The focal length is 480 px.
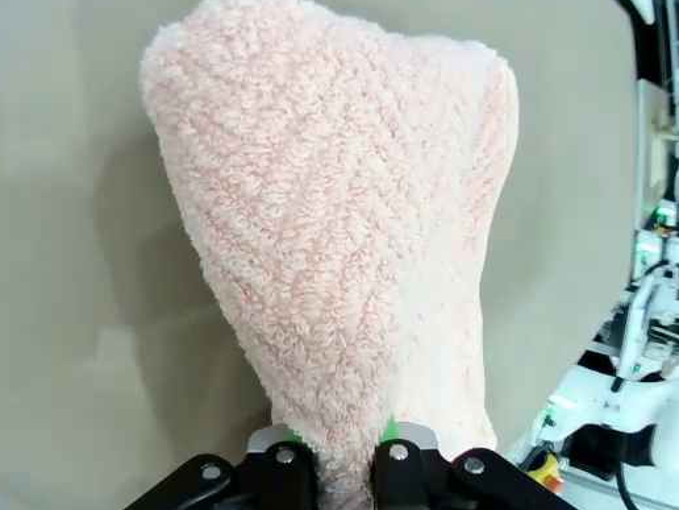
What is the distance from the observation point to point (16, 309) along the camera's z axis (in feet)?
0.426

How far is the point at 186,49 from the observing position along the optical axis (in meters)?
0.089

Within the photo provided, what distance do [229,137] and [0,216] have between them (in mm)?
89

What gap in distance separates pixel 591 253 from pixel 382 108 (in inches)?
25.25

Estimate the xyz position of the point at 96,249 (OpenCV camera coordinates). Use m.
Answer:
(-0.083, -0.002, 0.149)

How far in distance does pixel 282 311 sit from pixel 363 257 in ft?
0.073

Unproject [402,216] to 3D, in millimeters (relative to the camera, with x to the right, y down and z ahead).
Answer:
(15, -9, 115)

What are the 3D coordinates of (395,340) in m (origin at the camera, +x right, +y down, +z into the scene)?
(0.014, 0.021, 0.114)

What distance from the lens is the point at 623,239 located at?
0.843 meters

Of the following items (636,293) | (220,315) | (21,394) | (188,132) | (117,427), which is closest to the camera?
(188,132)

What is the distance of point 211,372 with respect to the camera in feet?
0.630

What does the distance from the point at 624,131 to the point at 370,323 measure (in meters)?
0.860

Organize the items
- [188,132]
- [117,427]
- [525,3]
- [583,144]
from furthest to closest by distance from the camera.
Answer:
[583,144]
[525,3]
[117,427]
[188,132]

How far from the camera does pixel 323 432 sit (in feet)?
0.366

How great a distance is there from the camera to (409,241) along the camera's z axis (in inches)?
4.59

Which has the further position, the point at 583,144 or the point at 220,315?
the point at 583,144

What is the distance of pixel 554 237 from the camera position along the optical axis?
490mm

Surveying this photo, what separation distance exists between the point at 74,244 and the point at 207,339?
0.225ft

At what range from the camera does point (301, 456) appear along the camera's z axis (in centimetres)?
10.8

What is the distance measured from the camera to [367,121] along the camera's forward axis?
108 millimetres

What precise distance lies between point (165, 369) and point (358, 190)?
0.379ft

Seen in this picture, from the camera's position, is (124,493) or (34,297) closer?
(34,297)

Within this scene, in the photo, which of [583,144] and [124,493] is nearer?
[124,493]
